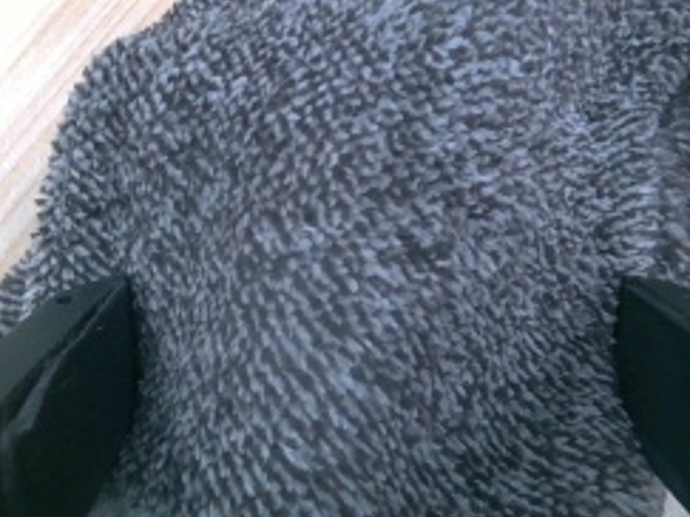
Query: I'd like the distance from the camera to point x=359, y=413. Measure in inches.
Result: Depth: 3.1 in.
Query: Distance of the grey towel at x=379, y=259 from the lens, in inches?
Result: Its depth is about 3.4 in.
Query: 2 in: is point x=620, y=498 farther than that from the camera? (Y/N)
Result: Y.
Query: What's the spatial distance between the grey towel at x=379, y=259 and point x=651, y=29, in inches?
Result: My estimate is 2.6 in.
Query: how far away is point x=654, y=367 from point x=359, y=413
Measure in inches.
Result: That's roughly 1.6 in.
